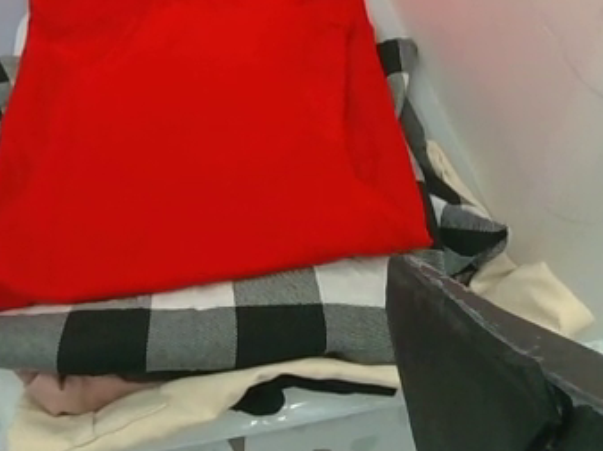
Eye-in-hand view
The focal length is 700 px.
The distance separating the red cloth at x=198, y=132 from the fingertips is 0.269 m.
